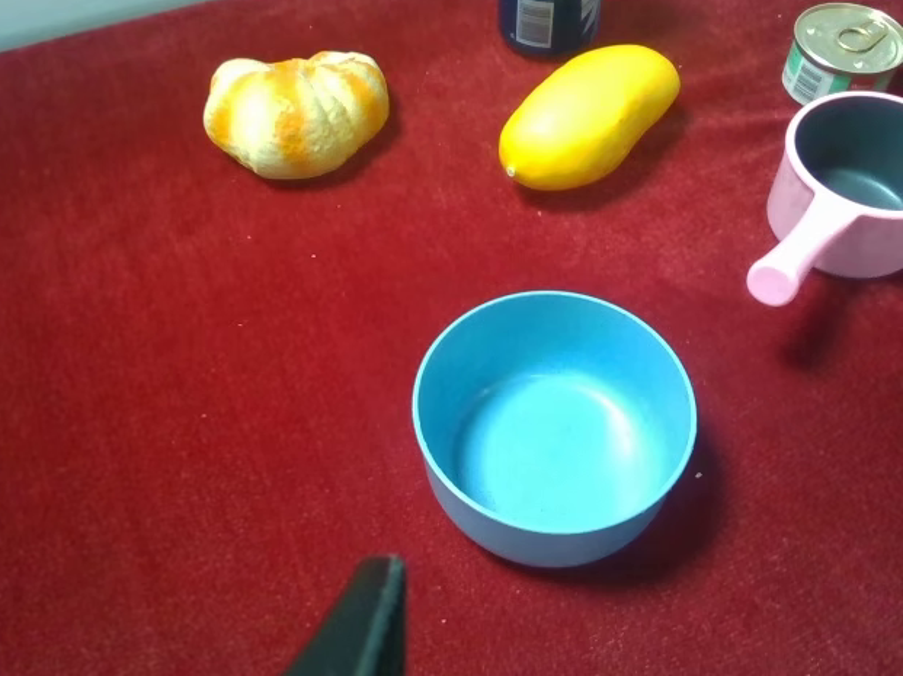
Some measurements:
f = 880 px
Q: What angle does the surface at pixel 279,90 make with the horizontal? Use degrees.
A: 10°
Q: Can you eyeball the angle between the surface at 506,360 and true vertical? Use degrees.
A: 14°
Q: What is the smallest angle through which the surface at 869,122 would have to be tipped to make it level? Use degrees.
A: 85°
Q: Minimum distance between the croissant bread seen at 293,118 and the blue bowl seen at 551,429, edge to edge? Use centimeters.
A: 15 cm
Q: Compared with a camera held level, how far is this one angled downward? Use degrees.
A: 54°
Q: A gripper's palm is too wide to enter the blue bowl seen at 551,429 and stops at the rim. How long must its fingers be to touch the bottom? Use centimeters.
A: 5 cm
